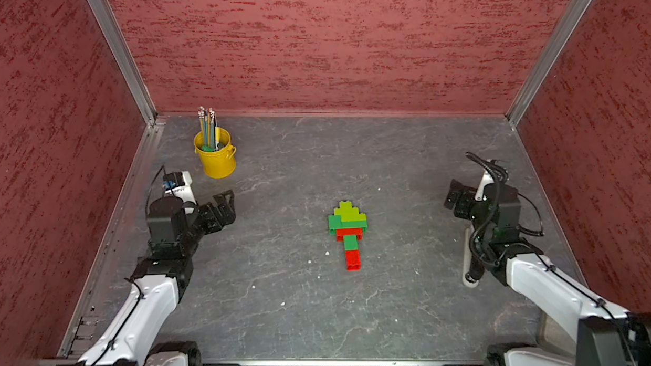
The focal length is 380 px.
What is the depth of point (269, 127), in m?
1.207
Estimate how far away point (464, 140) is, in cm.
118.1
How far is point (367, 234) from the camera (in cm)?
96.5
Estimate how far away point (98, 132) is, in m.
0.986
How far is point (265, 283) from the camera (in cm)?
89.1
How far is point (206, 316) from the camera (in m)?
0.844
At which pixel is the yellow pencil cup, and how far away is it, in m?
(219, 157), 1.014 m
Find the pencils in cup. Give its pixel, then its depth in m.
(208, 128), 1.003 m
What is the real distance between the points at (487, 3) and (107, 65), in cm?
101.5
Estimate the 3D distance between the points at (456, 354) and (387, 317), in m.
0.155
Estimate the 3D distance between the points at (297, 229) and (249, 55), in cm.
50.3
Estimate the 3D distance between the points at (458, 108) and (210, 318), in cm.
95.8
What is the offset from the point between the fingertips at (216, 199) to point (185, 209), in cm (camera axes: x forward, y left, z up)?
-18.3, 0.8, 0.5
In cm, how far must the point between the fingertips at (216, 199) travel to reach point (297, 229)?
23.1
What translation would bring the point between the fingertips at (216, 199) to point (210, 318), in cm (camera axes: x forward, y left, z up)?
-3.0, 0.5, -25.9
